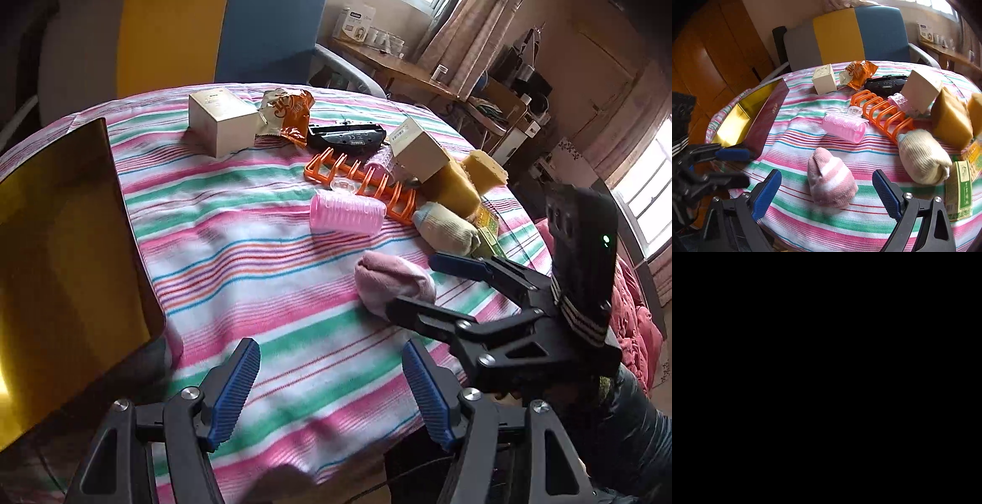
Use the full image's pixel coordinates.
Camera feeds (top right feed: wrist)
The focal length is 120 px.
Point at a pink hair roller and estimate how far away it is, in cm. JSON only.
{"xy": [843, 127], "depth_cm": 16.2}
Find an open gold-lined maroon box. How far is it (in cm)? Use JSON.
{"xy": [749, 120], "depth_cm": 45.4}
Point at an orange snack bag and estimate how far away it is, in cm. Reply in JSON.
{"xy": [856, 73], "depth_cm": 26.0}
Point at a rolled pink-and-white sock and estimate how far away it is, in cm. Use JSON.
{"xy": [830, 180], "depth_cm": 10.8}
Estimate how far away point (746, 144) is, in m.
0.187
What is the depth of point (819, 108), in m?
0.257
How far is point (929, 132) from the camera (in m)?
0.141
